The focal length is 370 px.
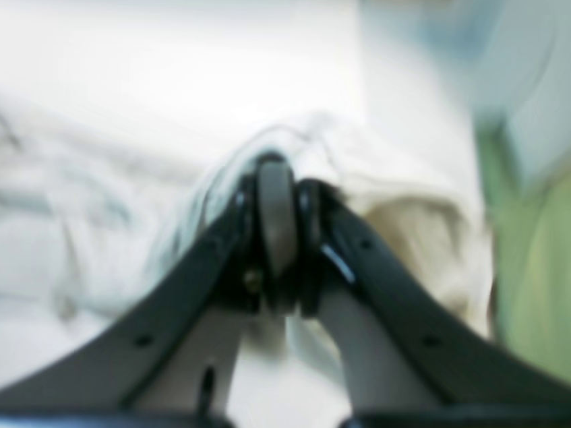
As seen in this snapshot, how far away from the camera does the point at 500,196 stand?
374mm

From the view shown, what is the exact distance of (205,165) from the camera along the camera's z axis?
1.208 ft

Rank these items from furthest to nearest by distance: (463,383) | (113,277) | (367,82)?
(367,82), (113,277), (463,383)

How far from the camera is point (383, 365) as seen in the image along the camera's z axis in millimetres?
63

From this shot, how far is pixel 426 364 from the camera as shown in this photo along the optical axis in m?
0.053

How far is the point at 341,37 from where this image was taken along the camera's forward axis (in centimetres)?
48.8

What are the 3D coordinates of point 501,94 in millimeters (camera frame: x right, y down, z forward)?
(257, -142, 434)

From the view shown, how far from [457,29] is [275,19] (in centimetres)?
25.6

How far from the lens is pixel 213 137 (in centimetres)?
38.5

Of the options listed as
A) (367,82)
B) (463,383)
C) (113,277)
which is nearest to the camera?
(463,383)

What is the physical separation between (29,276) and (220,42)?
33.5cm

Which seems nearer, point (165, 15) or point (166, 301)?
point (166, 301)

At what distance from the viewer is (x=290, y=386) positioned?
0.275 meters

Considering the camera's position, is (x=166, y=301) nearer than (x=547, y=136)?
Yes

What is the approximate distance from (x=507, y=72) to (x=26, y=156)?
523mm

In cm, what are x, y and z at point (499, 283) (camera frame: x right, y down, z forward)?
(19.1, 6.2, 32.6)

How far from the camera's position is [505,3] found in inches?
17.15

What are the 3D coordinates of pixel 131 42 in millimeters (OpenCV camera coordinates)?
(-186, -208, 449)

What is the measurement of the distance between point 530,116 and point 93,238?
0.443m

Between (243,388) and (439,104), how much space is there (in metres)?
0.375

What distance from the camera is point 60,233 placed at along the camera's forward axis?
316mm

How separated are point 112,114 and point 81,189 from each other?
9.6 cm

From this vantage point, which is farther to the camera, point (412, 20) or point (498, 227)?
point (412, 20)
